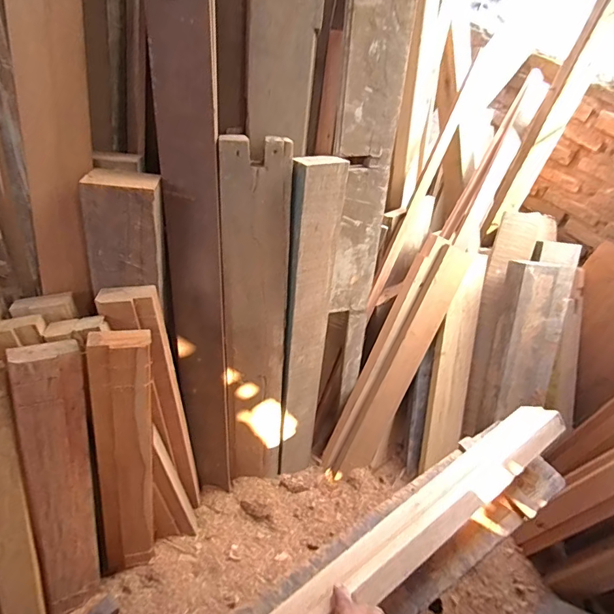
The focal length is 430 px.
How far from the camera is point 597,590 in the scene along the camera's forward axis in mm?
1172

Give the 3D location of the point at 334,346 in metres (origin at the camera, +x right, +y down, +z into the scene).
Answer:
(0.080, 0.117, 1.267)

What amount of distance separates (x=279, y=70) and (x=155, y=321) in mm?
515

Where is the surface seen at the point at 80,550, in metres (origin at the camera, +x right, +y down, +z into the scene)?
(-0.461, 0.495, 0.870)

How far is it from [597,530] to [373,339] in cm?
77.6

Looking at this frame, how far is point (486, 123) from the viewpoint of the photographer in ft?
4.775

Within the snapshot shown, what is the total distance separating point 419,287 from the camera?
1.227m

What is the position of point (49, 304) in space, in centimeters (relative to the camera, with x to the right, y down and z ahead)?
(-47.3, -0.4, 79.0)

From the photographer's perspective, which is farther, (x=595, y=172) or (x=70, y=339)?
(x=595, y=172)

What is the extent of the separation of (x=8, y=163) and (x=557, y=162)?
4.960 feet

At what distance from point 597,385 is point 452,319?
63.1 centimetres

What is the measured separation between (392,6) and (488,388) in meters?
1.053

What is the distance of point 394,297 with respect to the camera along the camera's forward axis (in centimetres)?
124.6

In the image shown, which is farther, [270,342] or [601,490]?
[601,490]

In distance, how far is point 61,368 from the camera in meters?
0.722

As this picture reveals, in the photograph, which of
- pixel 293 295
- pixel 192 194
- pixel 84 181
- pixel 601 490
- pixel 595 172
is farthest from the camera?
pixel 595 172

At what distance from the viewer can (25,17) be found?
0.657 metres

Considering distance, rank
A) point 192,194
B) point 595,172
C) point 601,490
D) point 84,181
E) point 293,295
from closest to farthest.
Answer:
point 84,181 < point 192,194 < point 293,295 < point 601,490 < point 595,172

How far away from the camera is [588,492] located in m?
1.143

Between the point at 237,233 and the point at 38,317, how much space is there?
15.23 inches

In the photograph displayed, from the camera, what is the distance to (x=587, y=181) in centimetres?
135.9

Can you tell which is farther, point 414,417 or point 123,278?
point 414,417

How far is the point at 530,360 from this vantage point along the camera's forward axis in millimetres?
1271
